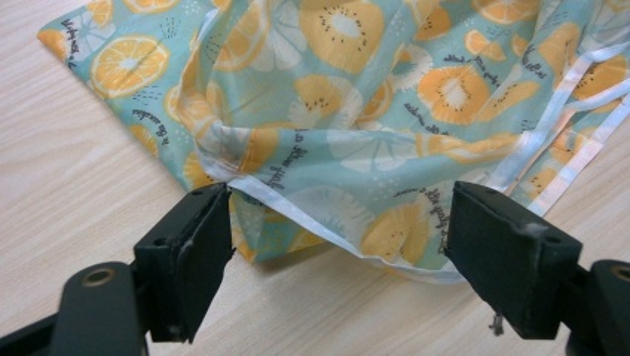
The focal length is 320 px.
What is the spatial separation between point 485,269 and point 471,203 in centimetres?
1.7

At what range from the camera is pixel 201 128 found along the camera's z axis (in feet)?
0.317

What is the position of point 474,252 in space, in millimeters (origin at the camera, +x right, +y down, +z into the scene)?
(43, 20, 86)

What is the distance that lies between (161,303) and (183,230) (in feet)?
0.051

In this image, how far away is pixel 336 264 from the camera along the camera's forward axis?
0.526 ft

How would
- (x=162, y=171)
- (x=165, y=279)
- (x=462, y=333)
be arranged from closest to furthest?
(x=165, y=279) < (x=462, y=333) < (x=162, y=171)

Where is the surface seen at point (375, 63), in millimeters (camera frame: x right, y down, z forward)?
(32, -61, 170)

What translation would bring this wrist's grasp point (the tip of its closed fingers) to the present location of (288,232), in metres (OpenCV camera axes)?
(-0.022, 0.017, 0.034)

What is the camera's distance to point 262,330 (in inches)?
5.86

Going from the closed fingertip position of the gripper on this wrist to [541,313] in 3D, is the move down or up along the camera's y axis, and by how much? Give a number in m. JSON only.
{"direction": "down", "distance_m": 0.021}

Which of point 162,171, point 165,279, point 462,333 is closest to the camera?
point 165,279

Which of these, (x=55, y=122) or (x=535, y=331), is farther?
(x=55, y=122)

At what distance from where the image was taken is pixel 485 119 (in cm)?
18.4

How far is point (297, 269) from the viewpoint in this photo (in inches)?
6.30

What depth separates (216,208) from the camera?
0.284 ft

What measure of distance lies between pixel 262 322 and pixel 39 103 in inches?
7.79

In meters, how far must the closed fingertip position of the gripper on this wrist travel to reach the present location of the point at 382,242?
0.036

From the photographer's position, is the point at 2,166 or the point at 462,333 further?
the point at 2,166

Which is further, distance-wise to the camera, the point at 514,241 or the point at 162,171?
the point at 162,171

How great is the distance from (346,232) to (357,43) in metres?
0.096

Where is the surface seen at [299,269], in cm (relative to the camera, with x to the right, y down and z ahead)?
(-0.8, 4.5, 16.0)

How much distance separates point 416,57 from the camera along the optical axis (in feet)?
0.706

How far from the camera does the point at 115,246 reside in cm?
16.6

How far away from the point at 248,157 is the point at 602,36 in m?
0.248

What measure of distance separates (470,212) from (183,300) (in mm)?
74

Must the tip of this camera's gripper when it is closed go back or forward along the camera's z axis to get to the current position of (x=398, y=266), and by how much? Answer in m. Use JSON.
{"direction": "forward", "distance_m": 0.030}

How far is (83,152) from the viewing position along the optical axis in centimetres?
18.9
